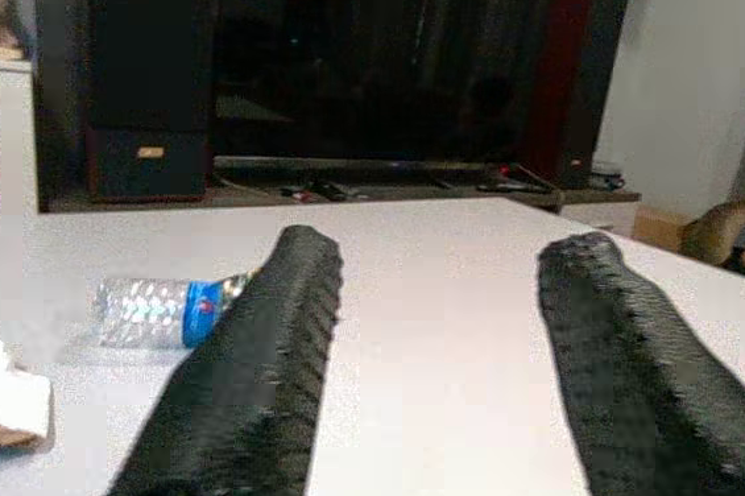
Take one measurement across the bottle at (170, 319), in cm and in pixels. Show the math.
Real size ≈ 5.0 cm
Edge pixels: (169, 280), (171, 349)
Size in pixels = sqrt((171 - 169)^2 + (349 - 280)^2) = 69 px
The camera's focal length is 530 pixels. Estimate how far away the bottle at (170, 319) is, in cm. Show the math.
Distance from the camera = focal length * real size / size in pixels = 530 * 5.0 / 69 = 38.4 cm
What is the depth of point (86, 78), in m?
1.024
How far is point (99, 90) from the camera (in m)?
1.029
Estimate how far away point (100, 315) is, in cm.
38.0
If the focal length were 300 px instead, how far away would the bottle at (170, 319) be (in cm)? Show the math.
Distance from the camera = focal length * real size / size in pixels = 300 * 5.0 / 69 = 21.7 cm
